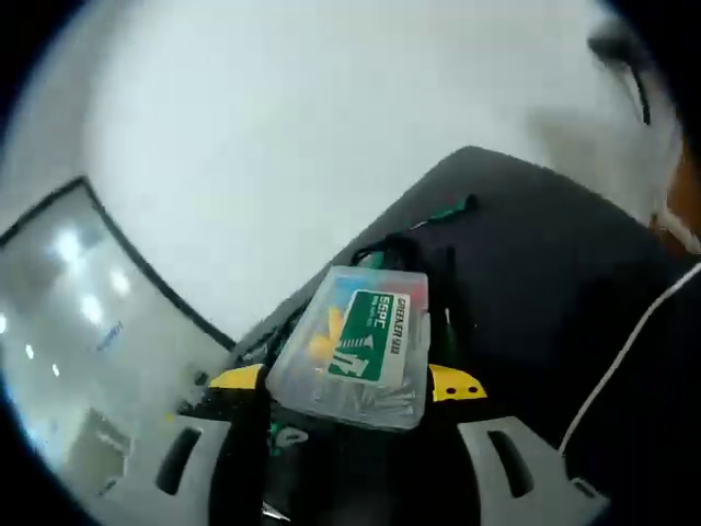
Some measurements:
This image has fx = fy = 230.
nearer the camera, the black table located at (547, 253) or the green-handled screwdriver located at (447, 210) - The black table.
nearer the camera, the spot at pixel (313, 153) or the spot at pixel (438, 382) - The spot at pixel (438, 382).
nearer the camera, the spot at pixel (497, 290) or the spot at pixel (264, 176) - The spot at pixel (497, 290).
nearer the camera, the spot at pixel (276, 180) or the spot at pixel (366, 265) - The spot at pixel (366, 265).
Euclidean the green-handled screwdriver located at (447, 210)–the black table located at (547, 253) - 17.3 cm.
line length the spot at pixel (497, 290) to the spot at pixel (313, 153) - 49.2 cm.
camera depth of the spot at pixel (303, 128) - 46.9 cm.
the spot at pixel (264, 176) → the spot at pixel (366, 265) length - 42.2 cm.
